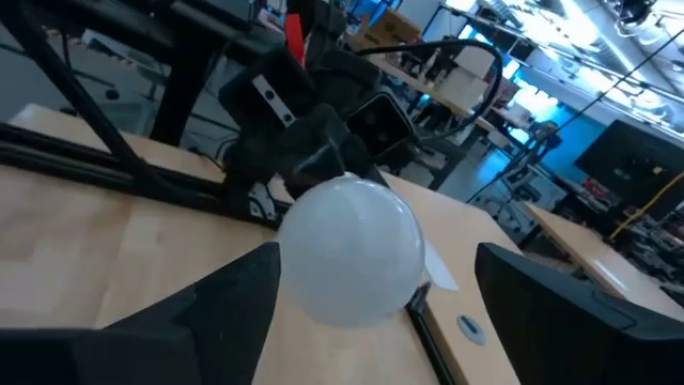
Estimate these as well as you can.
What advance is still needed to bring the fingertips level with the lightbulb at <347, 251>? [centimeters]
3.0cm
